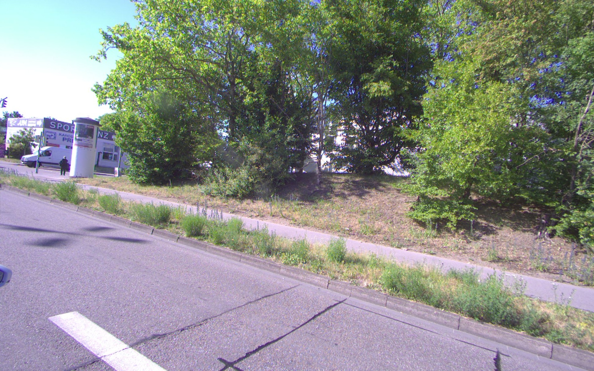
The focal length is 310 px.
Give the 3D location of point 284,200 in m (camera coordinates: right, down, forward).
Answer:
(-0.60, 0.27, 13.23)

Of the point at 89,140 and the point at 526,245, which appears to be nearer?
the point at 526,245

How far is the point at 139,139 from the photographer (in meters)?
16.6

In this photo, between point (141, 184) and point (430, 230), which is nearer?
point (430, 230)

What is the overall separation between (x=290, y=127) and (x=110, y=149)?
165 feet

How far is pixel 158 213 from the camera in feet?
27.8

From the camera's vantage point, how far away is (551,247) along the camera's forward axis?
8.32 meters

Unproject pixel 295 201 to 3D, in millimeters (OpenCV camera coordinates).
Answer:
(-124, 320, 13000)

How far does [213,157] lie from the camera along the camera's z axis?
15.5m

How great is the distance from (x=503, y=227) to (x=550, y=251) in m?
1.47

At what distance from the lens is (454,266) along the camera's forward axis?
718 centimetres

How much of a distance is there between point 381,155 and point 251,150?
6.32 meters

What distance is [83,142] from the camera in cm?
2083

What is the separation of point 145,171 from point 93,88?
12058 mm

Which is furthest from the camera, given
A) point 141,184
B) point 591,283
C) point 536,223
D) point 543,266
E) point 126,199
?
point 141,184

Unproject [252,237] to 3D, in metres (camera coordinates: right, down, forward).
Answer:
(-1.13, 1.06, 7.57)

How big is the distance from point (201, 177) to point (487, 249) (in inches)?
571

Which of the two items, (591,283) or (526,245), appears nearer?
(591,283)

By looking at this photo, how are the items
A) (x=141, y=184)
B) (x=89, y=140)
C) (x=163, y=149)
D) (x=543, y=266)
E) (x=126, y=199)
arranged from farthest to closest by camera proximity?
1. (x=89, y=140)
2. (x=141, y=184)
3. (x=163, y=149)
4. (x=126, y=199)
5. (x=543, y=266)

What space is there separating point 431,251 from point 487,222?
281 cm

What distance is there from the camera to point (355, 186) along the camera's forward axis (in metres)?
13.9

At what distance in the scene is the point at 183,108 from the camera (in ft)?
61.9

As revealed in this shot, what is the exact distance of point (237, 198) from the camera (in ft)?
45.9
